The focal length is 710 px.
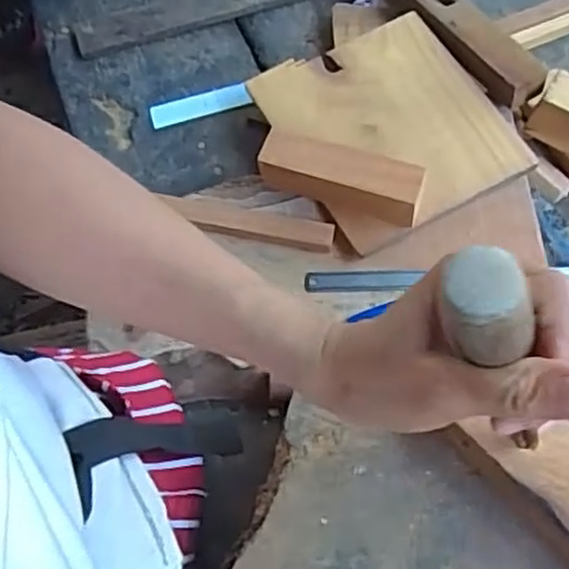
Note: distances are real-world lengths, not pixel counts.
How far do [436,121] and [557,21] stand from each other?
0.725ft

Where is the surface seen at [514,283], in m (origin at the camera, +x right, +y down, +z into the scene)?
(0.073, -0.001, 0.222)

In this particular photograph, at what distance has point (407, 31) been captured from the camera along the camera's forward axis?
746mm

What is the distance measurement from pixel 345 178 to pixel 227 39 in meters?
0.317

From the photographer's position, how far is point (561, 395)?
0.243 m

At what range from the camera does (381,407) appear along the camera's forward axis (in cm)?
29.2

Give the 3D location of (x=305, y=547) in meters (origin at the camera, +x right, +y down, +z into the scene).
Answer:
(0.014, 0.151, 0.448)

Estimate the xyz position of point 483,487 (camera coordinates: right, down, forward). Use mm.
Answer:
(125, 124, 460)

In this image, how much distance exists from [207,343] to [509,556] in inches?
9.31

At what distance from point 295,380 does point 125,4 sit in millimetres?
693

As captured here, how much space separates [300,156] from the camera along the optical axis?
65.7 cm

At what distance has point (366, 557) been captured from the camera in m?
0.447

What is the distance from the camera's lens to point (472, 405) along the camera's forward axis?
10.43 inches

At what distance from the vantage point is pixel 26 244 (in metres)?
0.336

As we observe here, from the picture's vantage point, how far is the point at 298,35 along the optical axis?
2.783ft

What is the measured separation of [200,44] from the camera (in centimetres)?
84.9
